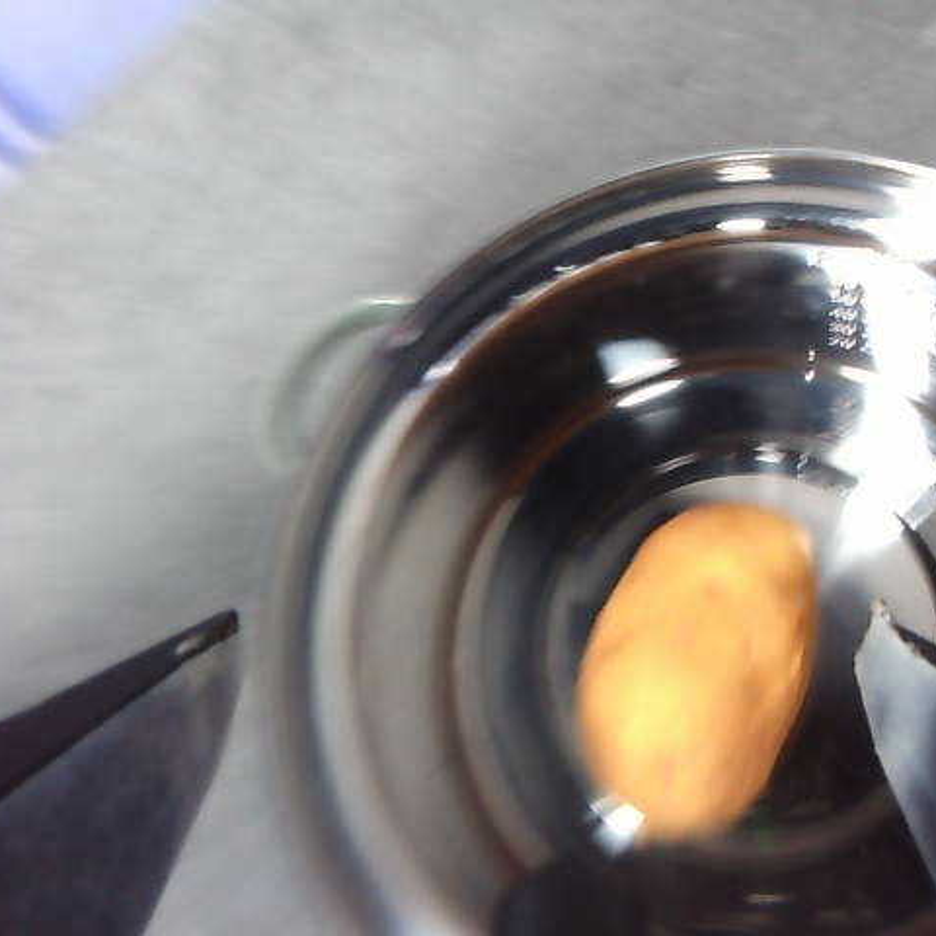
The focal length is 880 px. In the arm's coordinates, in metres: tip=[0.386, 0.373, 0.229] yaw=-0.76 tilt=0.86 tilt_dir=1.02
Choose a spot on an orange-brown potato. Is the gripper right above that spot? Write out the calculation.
Orange-brown potato: pixel (697, 665)
Where the gripper would land: (646, 747)
Error right in the image ≈ 0.015 m
Error up in the image ≈ 0.019 m
Image right, in the arm's axes = (cos(yaw), sin(yaw)) = (cos(-0.76), sin(-0.76)) = (0.725, -0.689)
Image up, in the arm's axes = (-sin(yaw), cos(yaw)) = (0.689, 0.725)
Move = error right × image right + error up × image up = 0.015 × (0.725, -0.689) + 0.019 × (0.689, 0.725) = (0.024, 0.003) m
New position = tip + move = (0.386, 0.373) + (0.024, 0.003) = (0.410, 0.376) m
Length of the move = √(0.024² + 0.003²) = 0.024 m
Lined up (within 0.02 m)? 0.024 ≥ 0.02, so no
